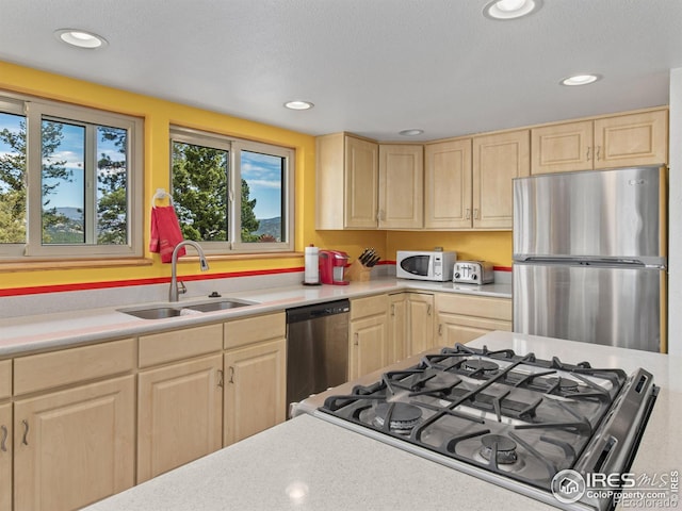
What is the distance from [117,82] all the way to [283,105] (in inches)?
37.9

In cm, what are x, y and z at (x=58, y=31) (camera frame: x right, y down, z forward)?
(-117, -92, 188)

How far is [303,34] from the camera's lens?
1.91 meters

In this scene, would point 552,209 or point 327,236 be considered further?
point 327,236

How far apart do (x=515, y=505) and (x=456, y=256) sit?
11.8ft

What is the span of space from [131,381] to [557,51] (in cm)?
243

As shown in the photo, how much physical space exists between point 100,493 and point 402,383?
5.34ft

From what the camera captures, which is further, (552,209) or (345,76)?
(552,209)

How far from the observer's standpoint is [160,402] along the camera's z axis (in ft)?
7.06

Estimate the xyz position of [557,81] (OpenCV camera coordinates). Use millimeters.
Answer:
(1166, -937, 2455)

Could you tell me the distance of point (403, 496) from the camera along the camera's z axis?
66cm

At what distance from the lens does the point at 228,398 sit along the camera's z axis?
2443 mm

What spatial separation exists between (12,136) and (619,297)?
343 cm

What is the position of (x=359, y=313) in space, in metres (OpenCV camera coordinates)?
(0.13, 0.41, 3.23)

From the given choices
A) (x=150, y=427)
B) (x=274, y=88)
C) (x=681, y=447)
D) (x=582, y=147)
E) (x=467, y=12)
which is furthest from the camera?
(x=582, y=147)

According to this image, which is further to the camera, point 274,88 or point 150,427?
point 274,88

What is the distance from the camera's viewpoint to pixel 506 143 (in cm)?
351

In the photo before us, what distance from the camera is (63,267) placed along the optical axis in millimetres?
2402

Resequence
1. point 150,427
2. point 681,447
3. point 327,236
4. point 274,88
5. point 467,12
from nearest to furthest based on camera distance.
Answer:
point 681,447
point 467,12
point 150,427
point 274,88
point 327,236

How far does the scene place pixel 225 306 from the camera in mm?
2914

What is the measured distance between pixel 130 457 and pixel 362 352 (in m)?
1.68

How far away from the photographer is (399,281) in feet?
13.0

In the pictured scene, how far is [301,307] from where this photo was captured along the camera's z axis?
2.83 meters
